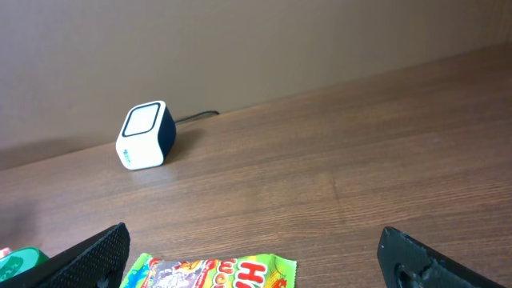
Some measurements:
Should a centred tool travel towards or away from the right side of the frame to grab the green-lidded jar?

Away from

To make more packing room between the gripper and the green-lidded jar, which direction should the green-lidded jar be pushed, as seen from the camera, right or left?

Left

